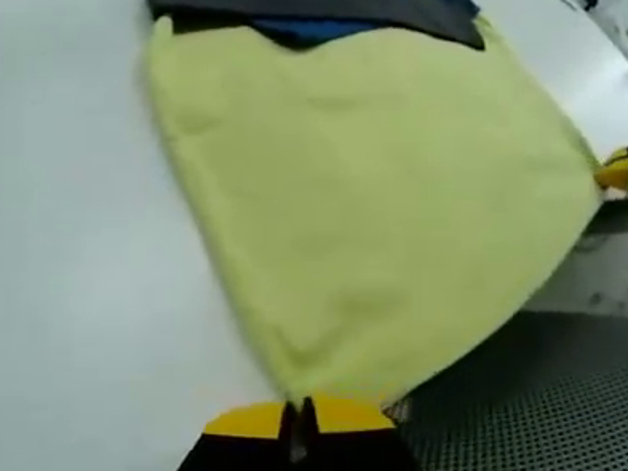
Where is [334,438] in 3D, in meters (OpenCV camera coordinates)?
(0.006, 0.055, 0.080)

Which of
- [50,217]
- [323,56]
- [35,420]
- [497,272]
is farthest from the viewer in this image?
[323,56]

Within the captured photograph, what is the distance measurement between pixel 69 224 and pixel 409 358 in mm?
159

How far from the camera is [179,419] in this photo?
0.11 meters

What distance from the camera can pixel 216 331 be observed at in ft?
0.40

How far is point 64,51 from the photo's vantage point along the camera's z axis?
152 millimetres

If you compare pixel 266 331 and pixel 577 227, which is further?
pixel 577 227

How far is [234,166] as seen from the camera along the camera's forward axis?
0.494 ft

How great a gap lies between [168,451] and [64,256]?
9.1 centimetres

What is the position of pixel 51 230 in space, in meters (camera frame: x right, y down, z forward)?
(-0.115, -0.003, 0.117)

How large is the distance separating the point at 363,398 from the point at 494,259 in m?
0.11

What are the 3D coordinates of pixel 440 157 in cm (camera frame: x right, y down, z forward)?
(7.5, -4.6, 18.8)

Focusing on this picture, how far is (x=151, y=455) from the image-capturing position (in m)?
0.10

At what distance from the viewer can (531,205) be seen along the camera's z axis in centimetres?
20.0

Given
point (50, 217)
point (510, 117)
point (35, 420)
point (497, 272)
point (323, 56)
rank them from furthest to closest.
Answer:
point (510, 117) → point (323, 56) → point (497, 272) → point (50, 217) → point (35, 420)

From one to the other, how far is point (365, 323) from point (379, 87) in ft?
0.47

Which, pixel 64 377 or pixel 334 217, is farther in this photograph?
pixel 334 217

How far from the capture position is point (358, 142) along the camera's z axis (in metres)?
0.17

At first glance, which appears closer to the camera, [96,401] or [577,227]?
[96,401]

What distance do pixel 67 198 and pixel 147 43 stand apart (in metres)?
0.11

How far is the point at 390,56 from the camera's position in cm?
21.5

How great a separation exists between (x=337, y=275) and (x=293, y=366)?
0.04 m

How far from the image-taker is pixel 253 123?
16.2 cm
